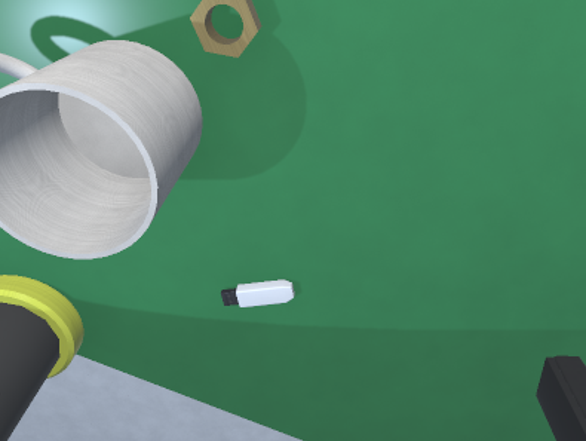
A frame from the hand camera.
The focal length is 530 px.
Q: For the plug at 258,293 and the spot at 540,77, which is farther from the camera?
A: the plug at 258,293
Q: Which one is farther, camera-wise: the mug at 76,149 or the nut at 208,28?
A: the mug
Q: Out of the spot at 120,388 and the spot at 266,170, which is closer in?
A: the spot at 266,170
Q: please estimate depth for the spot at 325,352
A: about 42.1 centimetres
